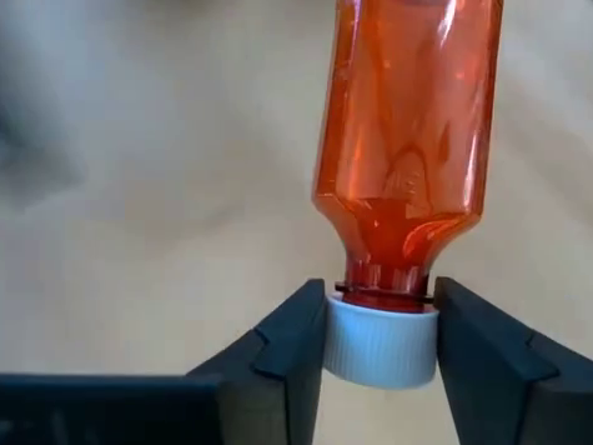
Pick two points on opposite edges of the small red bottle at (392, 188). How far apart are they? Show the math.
Physical span ~ 3.9 cm
Edge pixels: (314, 180), (483, 198)
Apparent span = sqrt((483 - 314)**2 + (198 - 180)**2) = 170 px
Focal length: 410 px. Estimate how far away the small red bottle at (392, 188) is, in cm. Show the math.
Depth = focal length * physical span / apparent span = 410 * 3.9 / 170 = 9.4 cm
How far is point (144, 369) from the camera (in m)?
0.215
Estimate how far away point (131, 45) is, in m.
0.234
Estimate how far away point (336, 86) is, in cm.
9.8
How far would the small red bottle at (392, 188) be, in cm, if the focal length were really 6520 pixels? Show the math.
Depth = focal length * physical span / apparent span = 6520 * 3.9 / 170 = 149.6 cm
